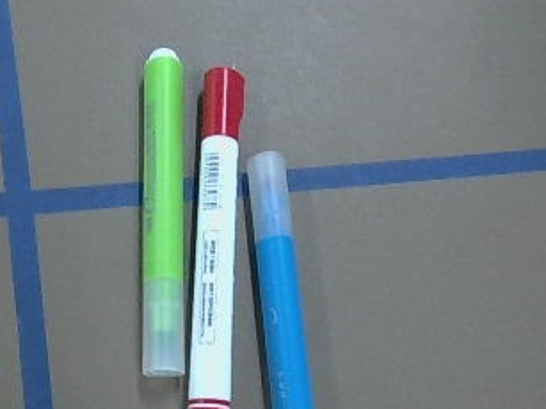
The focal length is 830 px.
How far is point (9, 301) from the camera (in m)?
0.310
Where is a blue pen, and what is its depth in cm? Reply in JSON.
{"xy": [285, 342], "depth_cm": 30.9}
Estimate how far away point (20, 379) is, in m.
0.303
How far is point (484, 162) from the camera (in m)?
0.355
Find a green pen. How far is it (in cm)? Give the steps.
Pixel: (162, 169)
Edge pixels: (163, 48), (163, 376)
Span in pixels = 376 − 48 = 328 px
Physical span ≈ 13.2 cm
Depth = focal length × physical span ÷ span in pixels = 830 × 13.2 ÷ 328 = 33.4 cm
